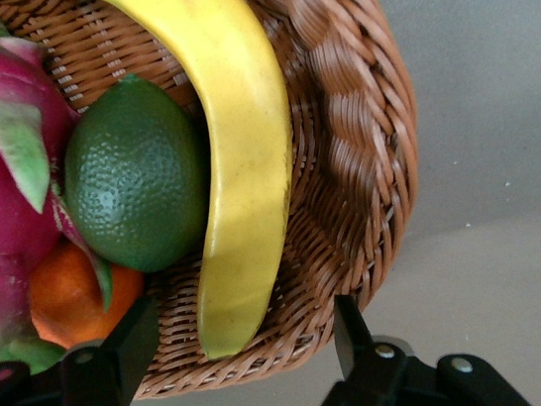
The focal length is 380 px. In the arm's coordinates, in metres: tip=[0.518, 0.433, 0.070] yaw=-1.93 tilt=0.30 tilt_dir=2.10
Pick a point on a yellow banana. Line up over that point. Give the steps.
Yellow banana: at (239, 129)
Spot straight below the gripper: (248, 302)
Gap right in the picture ≈ -0.004 m
Gap up in the picture ≈ 0.075 m
Picture right, in the arm's axes = (cos(yaw), sin(yaw)) = (cos(-1.93), sin(-1.93)) = (-0.352, -0.936)
Picture up, in the arm's axes = (-sin(yaw), cos(yaw)) = (0.936, -0.352)
Move = gap right × picture right + gap up × picture up = -0.004 × (-0.352, -0.936) + 0.075 × (0.936, -0.352) = (0.072, -0.023) m
Goal = tip + move = (0.518, 0.433) + (0.072, -0.023) = (0.590, 0.410) m
Length of the move = √(0.072² + (-0.023)²) = 0.076 m
Already lined up (within 0.02 m)? 0.076 ≥ 0.02, so no
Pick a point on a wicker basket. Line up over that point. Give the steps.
Wicker basket: at (358, 159)
Spot straight below the gripper: (248, 302)
Gap right in the picture ≈ 0.043 m
Gap up in the picture ≈ 0.063 m
Picture right, in the arm's axes = (cos(yaw), sin(yaw)) = (cos(-1.93), sin(-1.93)) = (-0.352, -0.936)
Picture up, in the arm's axes = (-sin(yaw), cos(yaw)) = (0.936, -0.352)
Move = gap right × picture right + gap up × picture up = 0.043 × (-0.352, -0.936) + 0.063 × (0.936, -0.352) = (0.044, -0.062) m
Goal = tip + move = (0.518, 0.433) + (0.044, -0.062) = (0.562, 0.371) m
Length of the move = √(0.044² + (-0.062)²) = 0.076 m
Already lined up (within 0.02 m)? 0.076 ≥ 0.02, so no
